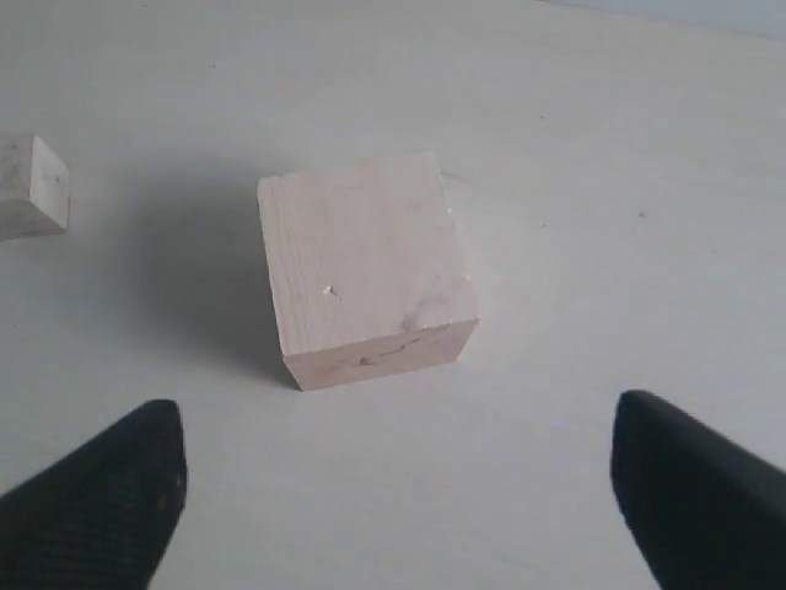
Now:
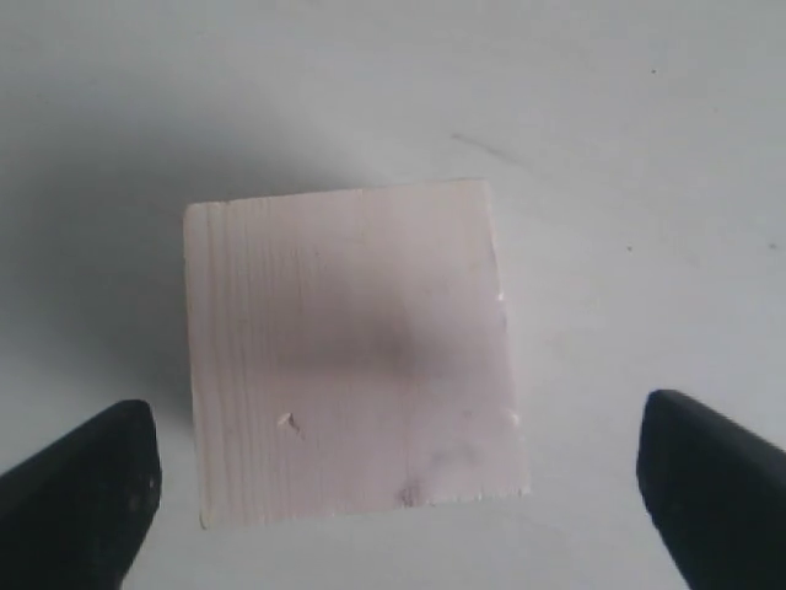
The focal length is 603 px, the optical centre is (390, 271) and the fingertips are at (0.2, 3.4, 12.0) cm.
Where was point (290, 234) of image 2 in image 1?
[319, 187]
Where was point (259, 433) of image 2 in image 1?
[312, 298]
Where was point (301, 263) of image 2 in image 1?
[327, 201]
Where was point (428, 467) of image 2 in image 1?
[416, 308]
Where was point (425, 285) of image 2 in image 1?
[403, 207]
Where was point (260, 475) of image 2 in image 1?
[316, 321]
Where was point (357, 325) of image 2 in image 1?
[365, 231]
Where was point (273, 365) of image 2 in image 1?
[317, 259]
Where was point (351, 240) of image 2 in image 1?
[355, 186]
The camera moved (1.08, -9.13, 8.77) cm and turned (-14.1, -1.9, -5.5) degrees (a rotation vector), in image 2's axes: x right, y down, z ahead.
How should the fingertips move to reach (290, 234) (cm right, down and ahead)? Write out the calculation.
Match in image 1: (319, 187)
Lens distortion: small
With the camera's turn undone = (319, 187) rotated by (14.1, 1.9, 5.5) degrees = (351, 22)
Shift in y = 22 − 234 = -212 px
Pixels from centre = 22 − 271 = -249 px
Depth = (focal length × move down − pixels from centre × move ahead) ÷ shift = (603 × (-9.13) − (-249) × 8.77) ÷ (-212) = (-5505.39 − (-2183.73)) ÷ (-212) = -3321.66 ÷ (-212) = 15.7 cm
Right of the camera = (x − centre x) × depth ÷ focal length = (290 − 390) × 15.7 ÷ 603 = -2.6 cm
Down from the camera = (y − centre y) × depth ÷ focal length = (234 − 271) × 15.7 ÷ 603 = -1.0 cm
Offset = (right, down, depth) − fingertips = (-2.6, -1.0, 15.7) − (0.2, 3.4, 12.0) = (-2.8, -4.4, 3.7) cm
Between the fingers? no
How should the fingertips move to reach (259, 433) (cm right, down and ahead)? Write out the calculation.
Match in image 1: (312, 298)
Lens distortion: small
With the camera's turn undone = (312, 298) rotated by (14.1, 1.9, 5.5) degrees = (336, 141)
Shift in y = 141 − 433 = -292 px
Pixels from centre = 141 − 271 = -130 px
Depth = (focal length × move down − pixels from centre × move ahead) ÷ shift = (603 × (-9.13) − (-130) × 8.77) ÷ (-292) = (-5505.39 − (-1140.1)) ÷ (-292) = -4365.29 ÷ (-292) = 14.9 cm
Right of the camera = (x − centre x) × depth ÷ focal length = (259 − 390) × 14.9 ÷ 603 = -3.2 cm
Down from the camera = (y − centre y) × depth ÷ focal length = (433 − 271) × 14.9 ÷ 603 = 4.0 cm
Offset = (right, down, depth) − fingertips = (-3.2, 4.0, 14.9) − (0.2, 3.4, 12.0) = (-3.4, 0.6, 2.9) cm
Between the fingers? no
